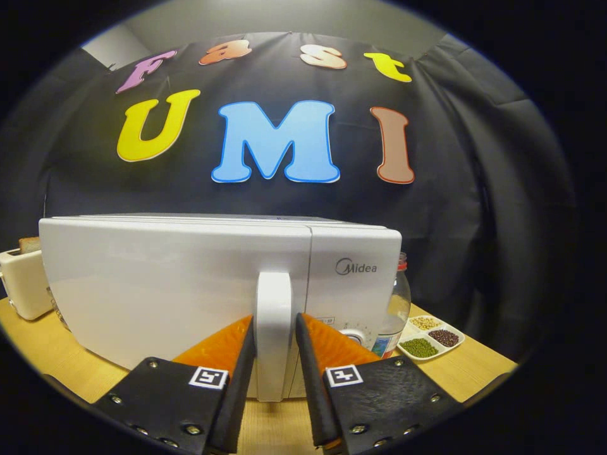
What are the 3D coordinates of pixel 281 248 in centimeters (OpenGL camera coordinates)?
(-1.2, -1.4, -11.9)

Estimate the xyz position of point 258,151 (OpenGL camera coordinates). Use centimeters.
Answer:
(-11.1, 23.0, -50.0)

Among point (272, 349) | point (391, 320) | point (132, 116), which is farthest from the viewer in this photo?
point (132, 116)

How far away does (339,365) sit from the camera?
2.82 inches

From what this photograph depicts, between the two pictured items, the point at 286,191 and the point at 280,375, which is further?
the point at 286,191

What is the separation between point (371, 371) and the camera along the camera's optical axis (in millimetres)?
59

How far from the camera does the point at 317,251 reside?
12.2cm

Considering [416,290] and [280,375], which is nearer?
[280,375]

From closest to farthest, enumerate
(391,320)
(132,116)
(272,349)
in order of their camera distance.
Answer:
(272,349) → (391,320) → (132,116)

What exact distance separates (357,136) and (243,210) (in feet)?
1.311

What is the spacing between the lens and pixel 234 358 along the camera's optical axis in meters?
0.075

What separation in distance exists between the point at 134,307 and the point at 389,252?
7.52 inches

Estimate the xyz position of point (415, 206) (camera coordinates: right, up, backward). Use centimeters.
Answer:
(34.8, 7.5, -57.2)

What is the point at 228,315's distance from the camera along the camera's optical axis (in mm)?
117

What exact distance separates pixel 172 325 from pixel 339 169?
0.525 meters

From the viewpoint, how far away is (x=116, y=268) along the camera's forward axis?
10.3 cm

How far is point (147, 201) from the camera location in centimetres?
47.0

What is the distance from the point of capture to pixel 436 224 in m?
0.577

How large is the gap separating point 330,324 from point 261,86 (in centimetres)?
70.6

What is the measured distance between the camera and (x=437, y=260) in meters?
0.578

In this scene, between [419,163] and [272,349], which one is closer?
[272,349]

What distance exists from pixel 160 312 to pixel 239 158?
0.483m

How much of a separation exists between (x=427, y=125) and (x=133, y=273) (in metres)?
0.881
